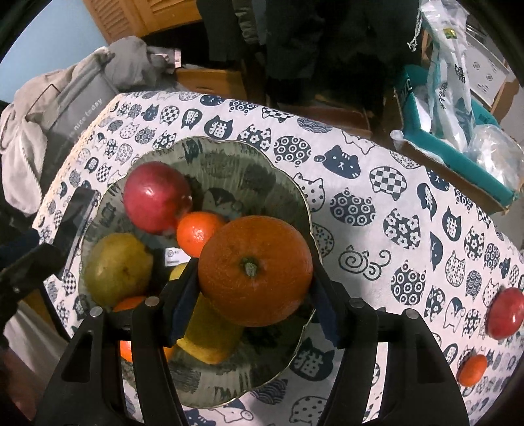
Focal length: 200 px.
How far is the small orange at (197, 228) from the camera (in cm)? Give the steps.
Real size ≈ 4.0 cm
Edge pixels: (181, 248), (210, 212)
Apparent size = sqrt((210 - 181)^2 + (248 - 212)^2) = 46 px
Depth = focal length * real size / apparent size = 200 * 4.0 / 46 = 17.4 cm
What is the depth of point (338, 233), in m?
0.162
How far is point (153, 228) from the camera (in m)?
0.166
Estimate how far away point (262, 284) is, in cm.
8.3
